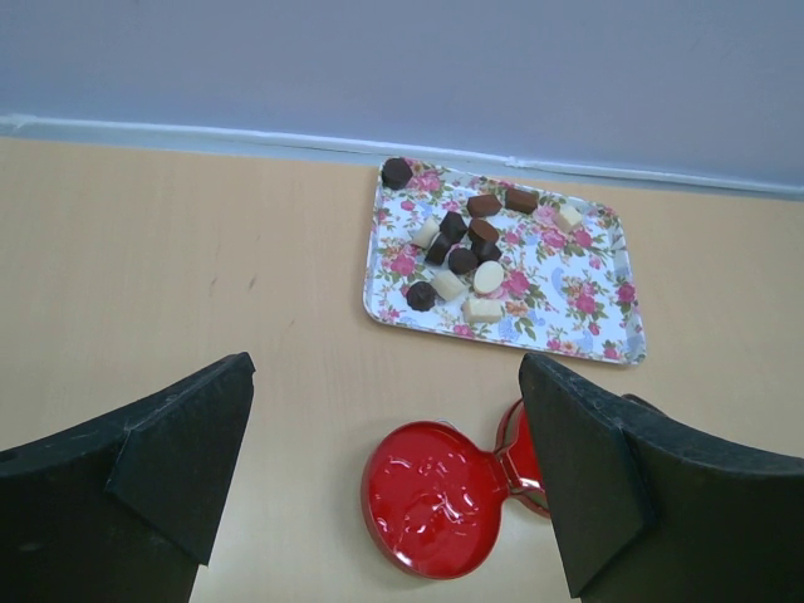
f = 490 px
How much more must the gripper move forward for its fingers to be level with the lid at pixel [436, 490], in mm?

Approximately 45 mm

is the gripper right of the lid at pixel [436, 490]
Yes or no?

No

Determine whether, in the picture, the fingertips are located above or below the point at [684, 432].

Above

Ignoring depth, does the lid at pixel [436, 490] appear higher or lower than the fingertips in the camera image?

Lower

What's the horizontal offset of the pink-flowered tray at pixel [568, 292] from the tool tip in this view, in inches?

7.2 in right

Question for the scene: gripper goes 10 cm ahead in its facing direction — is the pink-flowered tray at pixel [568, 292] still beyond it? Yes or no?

Yes

